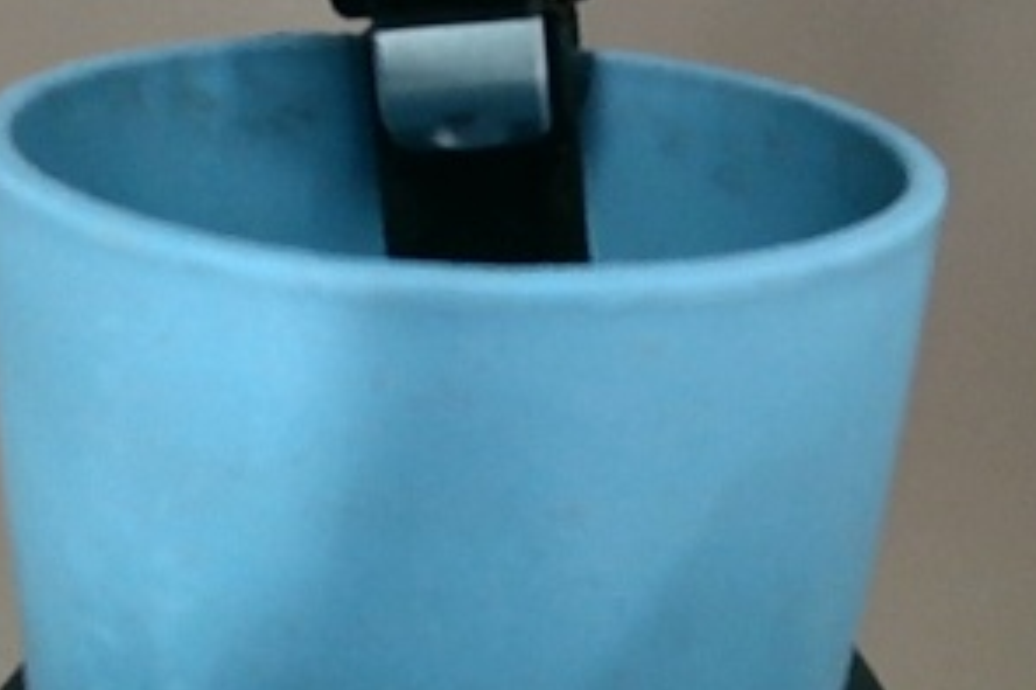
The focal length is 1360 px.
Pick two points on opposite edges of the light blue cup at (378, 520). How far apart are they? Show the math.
Actual size ≈ 6.5 cm
Opposite edges: (12, 520), (880, 520)
Size in pixels = 880 - 12 = 868 px
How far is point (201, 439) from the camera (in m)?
0.08
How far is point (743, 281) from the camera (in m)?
0.08
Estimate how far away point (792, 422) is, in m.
0.09
